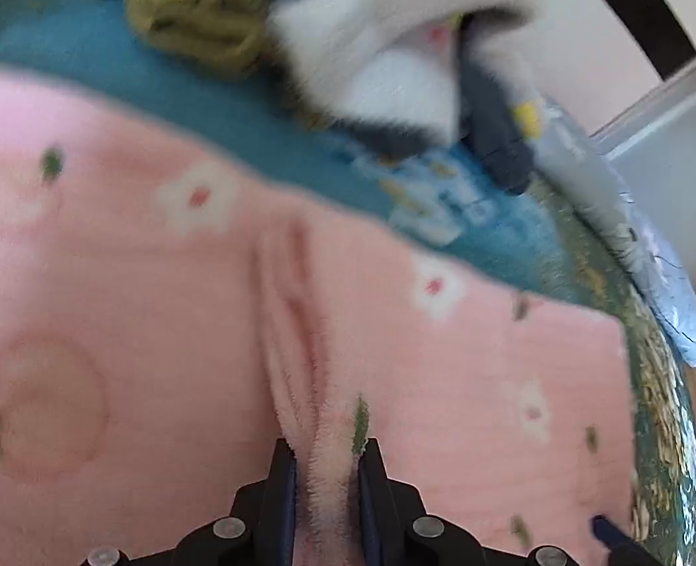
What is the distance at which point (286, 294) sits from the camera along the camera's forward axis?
0.142 metres

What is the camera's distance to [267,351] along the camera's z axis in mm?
135

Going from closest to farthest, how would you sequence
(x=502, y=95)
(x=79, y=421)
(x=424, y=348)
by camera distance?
(x=79, y=421) < (x=424, y=348) < (x=502, y=95)

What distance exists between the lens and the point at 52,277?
0.109 m

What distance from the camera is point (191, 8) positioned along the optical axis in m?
0.215

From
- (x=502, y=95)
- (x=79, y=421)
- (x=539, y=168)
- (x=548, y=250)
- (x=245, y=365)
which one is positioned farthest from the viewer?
(x=539, y=168)

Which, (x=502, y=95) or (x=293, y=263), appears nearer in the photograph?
(x=293, y=263)

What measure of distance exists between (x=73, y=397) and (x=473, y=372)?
158 millimetres

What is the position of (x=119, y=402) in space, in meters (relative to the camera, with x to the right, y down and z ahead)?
(-0.070, 0.035, 0.106)

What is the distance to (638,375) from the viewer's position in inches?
19.32

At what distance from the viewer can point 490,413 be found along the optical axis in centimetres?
16.9

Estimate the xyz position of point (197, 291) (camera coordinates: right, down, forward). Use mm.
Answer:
(-53, 2, 138)

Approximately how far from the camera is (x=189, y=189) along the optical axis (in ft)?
0.512

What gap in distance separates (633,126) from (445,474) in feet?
7.011

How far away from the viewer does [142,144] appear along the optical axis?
15.4 centimetres

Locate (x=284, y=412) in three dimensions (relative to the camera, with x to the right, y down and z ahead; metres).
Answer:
(-0.019, 0.039, 0.119)

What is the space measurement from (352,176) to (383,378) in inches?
6.84

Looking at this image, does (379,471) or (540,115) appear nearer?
(379,471)

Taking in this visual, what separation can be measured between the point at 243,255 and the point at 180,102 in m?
0.133

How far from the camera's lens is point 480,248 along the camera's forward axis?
0.329m

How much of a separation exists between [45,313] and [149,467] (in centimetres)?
6.0

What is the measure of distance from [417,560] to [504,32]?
1.138 feet

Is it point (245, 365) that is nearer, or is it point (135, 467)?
point (135, 467)
